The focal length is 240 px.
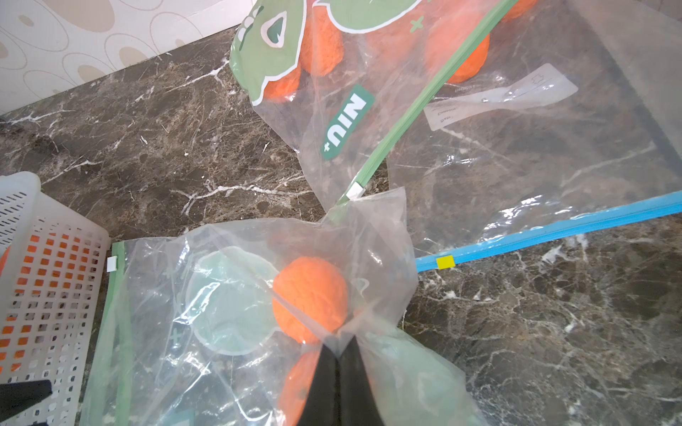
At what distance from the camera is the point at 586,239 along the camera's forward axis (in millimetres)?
213

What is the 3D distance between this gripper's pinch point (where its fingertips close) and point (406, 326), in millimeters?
154

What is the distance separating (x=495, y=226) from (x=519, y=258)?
33 mm

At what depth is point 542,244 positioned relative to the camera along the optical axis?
220 mm

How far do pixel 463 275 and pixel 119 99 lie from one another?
63.5 cm

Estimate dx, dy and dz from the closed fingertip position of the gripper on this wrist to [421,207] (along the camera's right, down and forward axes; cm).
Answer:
(8.7, -5.5, 16.0)

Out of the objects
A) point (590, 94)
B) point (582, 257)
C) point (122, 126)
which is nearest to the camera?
point (582, 257)

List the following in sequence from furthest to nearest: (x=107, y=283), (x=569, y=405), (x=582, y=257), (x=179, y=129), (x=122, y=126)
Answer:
1. (x=122, y=126)
2. (x=179, y=129)
3. (x=107, y=283)
4. (x=582, y=257)
5. (x=569, y=405)

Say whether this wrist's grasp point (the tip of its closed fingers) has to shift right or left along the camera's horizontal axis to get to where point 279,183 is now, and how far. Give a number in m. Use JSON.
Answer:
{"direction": "left", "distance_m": 0.080}

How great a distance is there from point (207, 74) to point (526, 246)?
1.681 ft

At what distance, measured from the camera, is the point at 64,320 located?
28.1 cm

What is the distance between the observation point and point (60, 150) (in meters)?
0.446

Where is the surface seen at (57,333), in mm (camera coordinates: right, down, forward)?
(-326, 131, 274)

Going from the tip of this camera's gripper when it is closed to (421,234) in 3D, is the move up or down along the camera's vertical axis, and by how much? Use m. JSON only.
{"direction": "up", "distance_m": 0.028}

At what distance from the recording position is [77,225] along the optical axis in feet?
1.002

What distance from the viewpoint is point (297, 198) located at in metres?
0.295

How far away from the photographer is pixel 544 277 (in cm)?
21.2

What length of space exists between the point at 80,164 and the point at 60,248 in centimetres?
21.8

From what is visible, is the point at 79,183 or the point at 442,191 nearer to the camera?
the point at 442,191

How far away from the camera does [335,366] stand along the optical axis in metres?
0.076

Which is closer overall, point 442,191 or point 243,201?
point 442,191

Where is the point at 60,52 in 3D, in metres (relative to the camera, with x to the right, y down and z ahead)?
(-0.563, -0.300, 0.479)

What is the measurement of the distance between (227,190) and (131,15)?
41.3 centimetres

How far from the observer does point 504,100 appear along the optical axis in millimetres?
267

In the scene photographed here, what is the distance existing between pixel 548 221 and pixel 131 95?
66.5cm

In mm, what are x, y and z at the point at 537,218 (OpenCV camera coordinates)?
(188, 6, 227)

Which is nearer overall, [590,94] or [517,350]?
[517,350]
